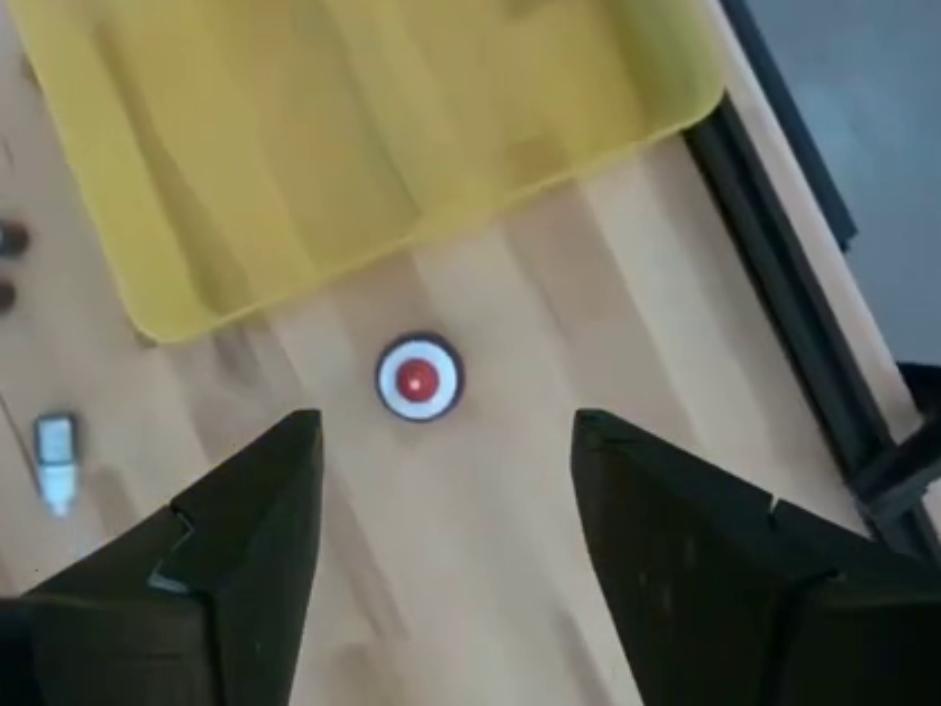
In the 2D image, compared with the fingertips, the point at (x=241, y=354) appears higher.
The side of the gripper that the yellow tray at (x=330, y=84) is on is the left.
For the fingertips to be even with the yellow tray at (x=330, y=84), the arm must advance 28.1 centimeters.
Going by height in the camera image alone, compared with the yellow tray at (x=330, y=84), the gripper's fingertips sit lower.
